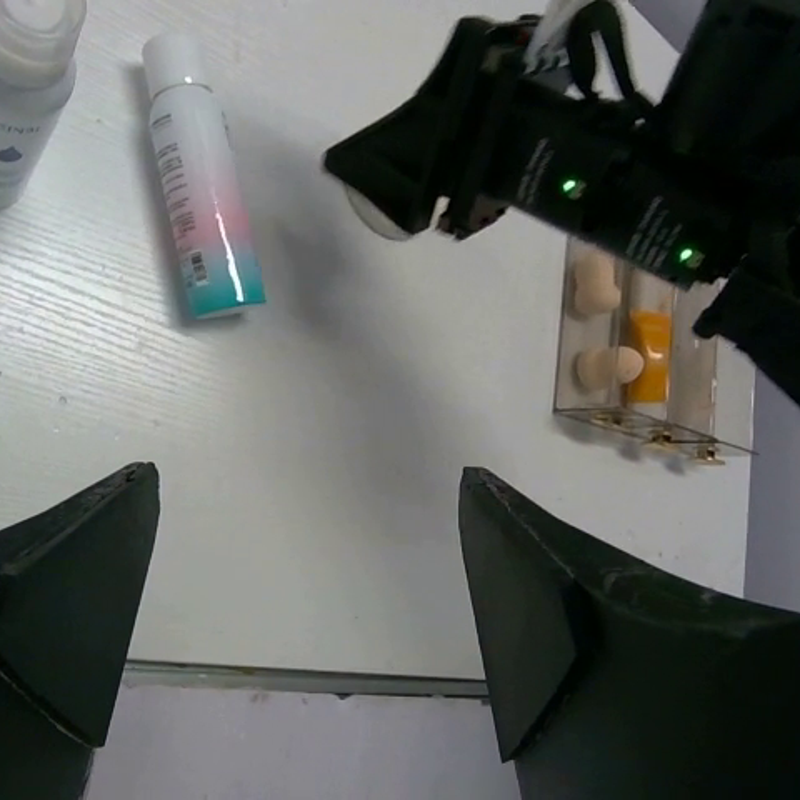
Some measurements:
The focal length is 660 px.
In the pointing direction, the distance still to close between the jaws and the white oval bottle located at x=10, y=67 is 14.8 cm.
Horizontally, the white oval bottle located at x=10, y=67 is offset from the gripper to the left.
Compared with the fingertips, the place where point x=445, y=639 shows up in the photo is lower.
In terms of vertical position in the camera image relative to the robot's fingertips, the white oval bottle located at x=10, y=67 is further up.
